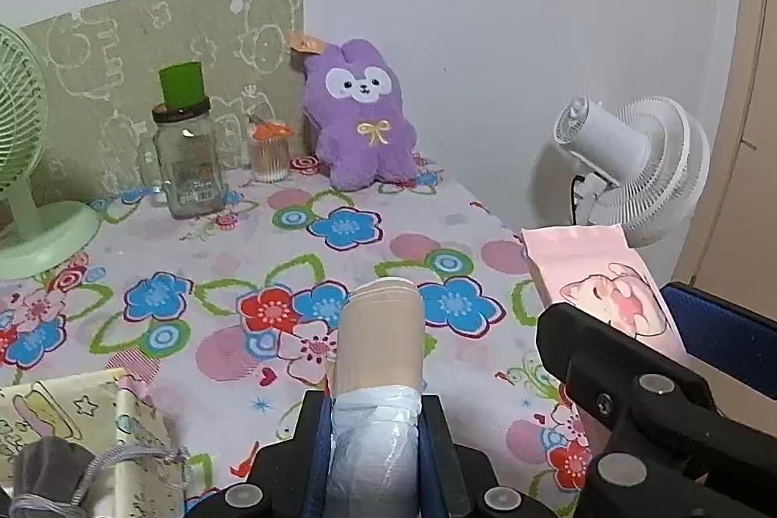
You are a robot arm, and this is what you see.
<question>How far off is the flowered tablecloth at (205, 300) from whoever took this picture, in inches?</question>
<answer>Roughly 17.2 inches.</answer>
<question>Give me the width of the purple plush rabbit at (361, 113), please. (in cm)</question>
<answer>It's about 12.7 centimetres across.</answer>
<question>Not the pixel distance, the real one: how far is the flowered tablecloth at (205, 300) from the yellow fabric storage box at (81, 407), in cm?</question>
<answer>My estimate is 21.4 centimetres.</answer>
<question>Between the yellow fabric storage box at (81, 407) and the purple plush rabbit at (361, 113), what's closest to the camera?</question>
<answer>Looks like the yellow fabric storage box.</answer>
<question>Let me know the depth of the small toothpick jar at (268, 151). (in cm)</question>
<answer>61.6 centimetres.</answer>
